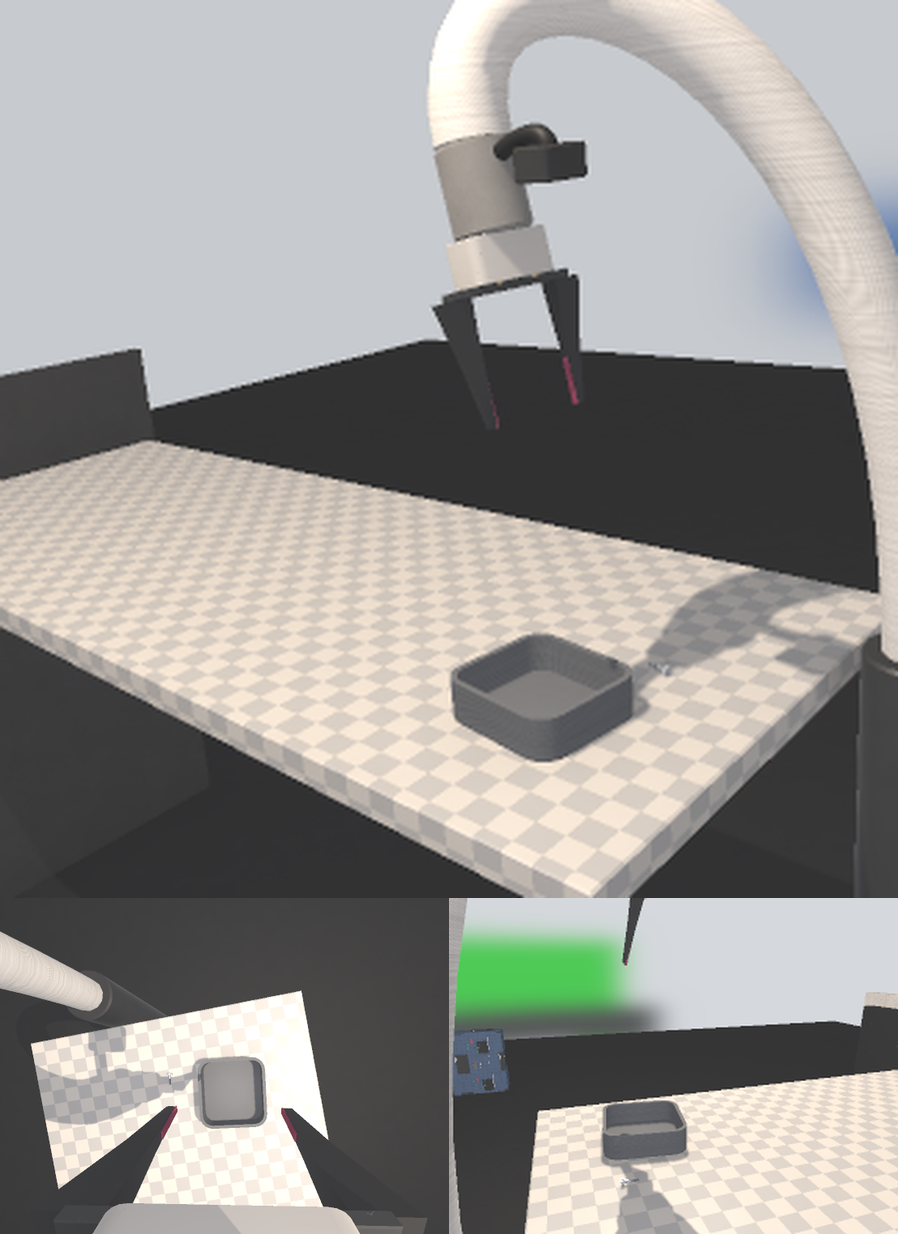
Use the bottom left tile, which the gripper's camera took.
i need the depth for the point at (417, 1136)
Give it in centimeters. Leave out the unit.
108.2

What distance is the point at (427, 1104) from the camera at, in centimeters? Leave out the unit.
107.6

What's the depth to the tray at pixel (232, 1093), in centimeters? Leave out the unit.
41.4

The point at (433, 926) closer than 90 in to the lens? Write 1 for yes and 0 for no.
1

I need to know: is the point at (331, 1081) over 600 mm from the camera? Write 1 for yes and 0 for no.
1

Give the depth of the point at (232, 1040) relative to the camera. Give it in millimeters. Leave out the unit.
415

